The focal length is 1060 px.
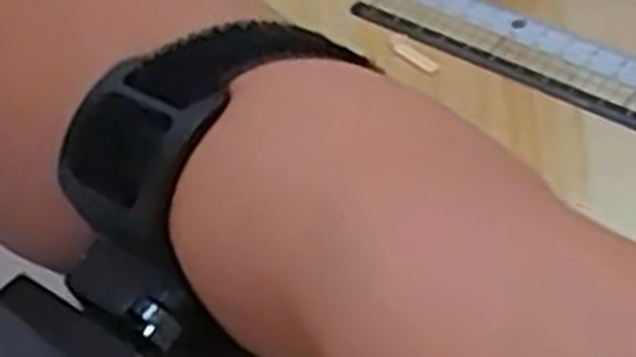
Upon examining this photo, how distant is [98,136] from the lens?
0.226 metres

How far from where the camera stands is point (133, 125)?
0.219m

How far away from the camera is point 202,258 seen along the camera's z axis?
0.674 feet

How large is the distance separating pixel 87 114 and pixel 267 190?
58 mm

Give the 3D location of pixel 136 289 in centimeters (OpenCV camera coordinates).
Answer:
(-3.8, 2.3, 23.0)

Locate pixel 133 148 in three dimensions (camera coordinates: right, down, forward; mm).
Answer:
(-36, -6, 217)

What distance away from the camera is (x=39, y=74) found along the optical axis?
0.281 metres

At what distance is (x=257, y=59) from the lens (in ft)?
0.718

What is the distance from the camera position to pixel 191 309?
0.729ft

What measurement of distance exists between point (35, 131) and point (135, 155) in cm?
7.4

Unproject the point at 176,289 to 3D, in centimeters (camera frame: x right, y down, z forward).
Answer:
(-2.8, 2.2, 22.0)

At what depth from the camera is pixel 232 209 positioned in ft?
0.638

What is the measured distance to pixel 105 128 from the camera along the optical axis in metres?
0.225

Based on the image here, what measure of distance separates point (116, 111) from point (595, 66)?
0.539 ft

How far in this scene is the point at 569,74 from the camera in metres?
0.323
